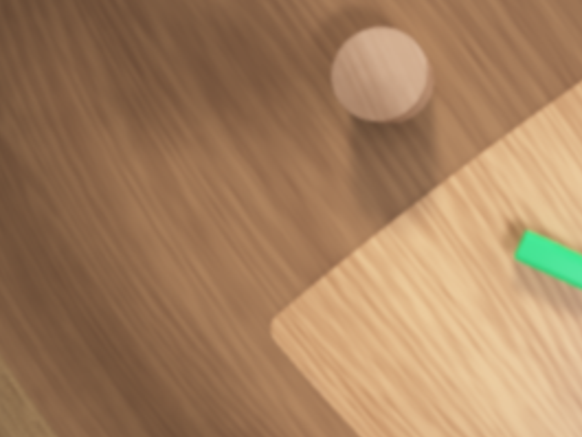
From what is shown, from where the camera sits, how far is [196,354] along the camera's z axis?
0.287 meters

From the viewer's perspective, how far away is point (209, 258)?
0.272m

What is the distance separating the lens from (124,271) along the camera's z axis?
0.296 m

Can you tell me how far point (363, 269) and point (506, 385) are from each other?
93 millimetres

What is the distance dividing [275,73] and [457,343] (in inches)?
6.30

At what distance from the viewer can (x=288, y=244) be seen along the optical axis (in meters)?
0.254

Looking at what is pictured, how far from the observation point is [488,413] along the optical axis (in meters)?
0.228

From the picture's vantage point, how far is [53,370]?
1.117 ft

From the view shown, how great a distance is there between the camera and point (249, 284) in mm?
266

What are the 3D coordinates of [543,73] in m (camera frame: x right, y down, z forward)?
(0.107, -0.068, 0.197)

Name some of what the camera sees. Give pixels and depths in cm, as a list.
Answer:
- cylinder [383, 75]: 19.8 cm
- plug [563, 264]: 19.6 cm

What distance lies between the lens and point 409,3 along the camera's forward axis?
0.704 feet

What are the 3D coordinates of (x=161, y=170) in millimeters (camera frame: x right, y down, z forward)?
(-72, -28, 275)
